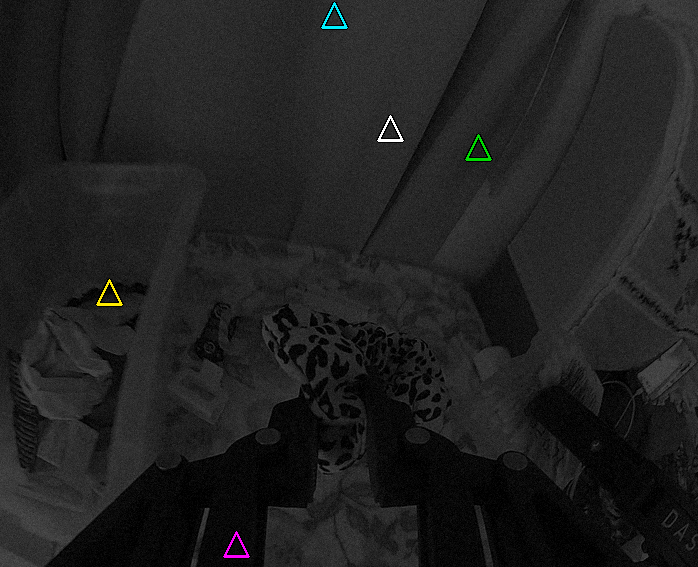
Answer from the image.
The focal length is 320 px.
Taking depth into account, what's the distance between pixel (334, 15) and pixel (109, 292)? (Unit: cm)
Measured point to point, pixel (334, 15) and pixel (109, 292) are 39.4 cm apart.

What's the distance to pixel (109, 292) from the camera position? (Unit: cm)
The range from the camera to pixel (109, 292) is 30.7 cm.

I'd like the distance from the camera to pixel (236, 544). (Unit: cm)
The range from the camera to pixel (236, 544) is 4.1 cm.

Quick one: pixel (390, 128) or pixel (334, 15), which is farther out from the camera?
Given pixel (334, 15) and pixel (390, 128), the farther one from the lens is pixel (390, 128).

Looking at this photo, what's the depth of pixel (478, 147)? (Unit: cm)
The depth at pixel (478, 147) is 35.3 cm.

